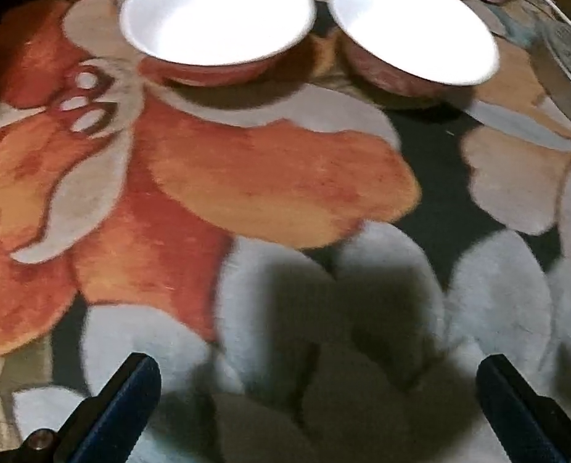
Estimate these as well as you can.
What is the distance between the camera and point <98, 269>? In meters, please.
around 0.178 meters

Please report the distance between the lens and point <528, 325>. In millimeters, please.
around 193 millimeters

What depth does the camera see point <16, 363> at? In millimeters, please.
around 154 millimeters

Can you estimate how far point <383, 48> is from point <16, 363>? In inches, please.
around 11.7 inches

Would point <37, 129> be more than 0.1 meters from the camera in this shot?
yes

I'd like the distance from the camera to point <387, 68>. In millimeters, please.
around 188 millimeters

